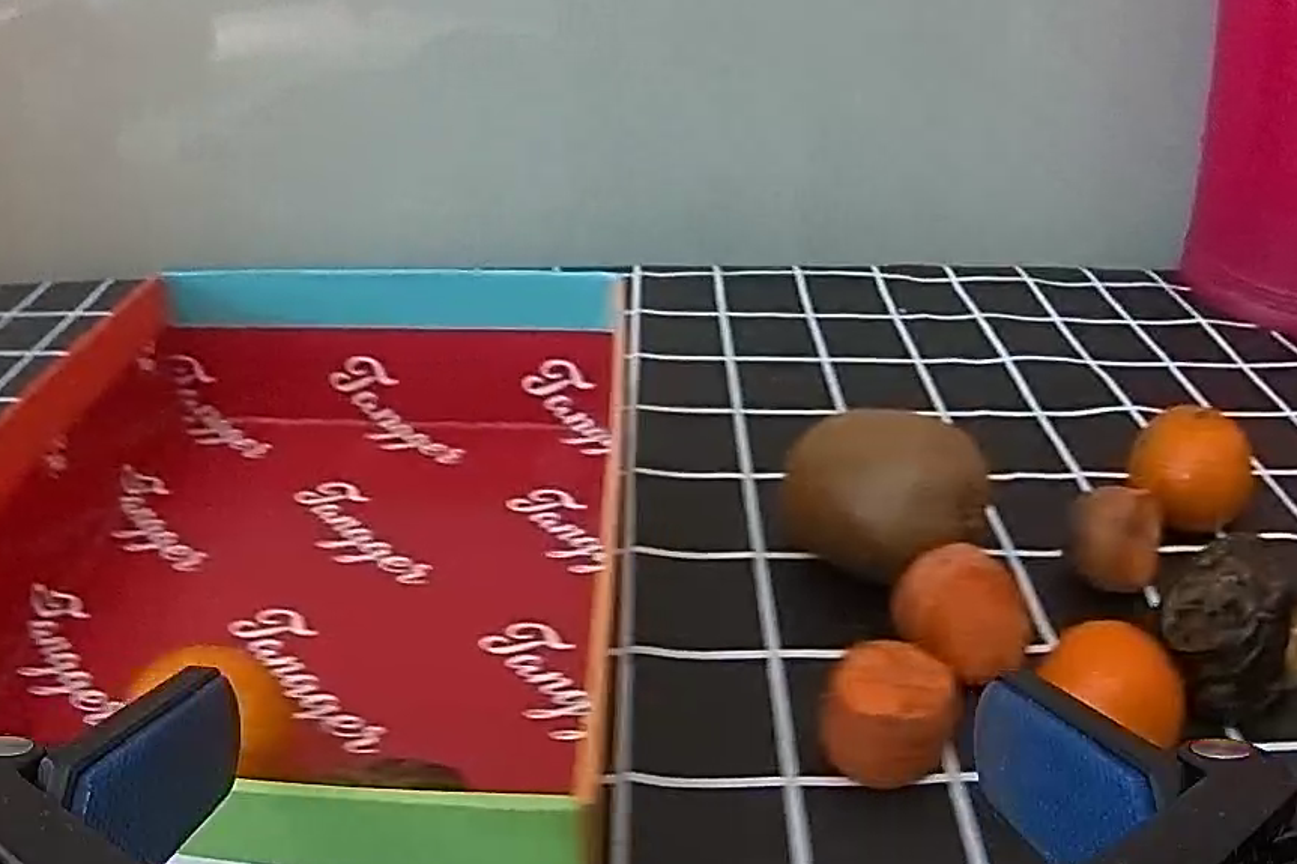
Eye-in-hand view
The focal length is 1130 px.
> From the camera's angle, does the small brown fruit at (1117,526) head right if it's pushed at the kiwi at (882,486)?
No
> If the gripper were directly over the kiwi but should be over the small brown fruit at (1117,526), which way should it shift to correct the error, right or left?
Right
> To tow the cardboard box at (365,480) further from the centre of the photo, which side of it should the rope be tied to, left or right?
Left
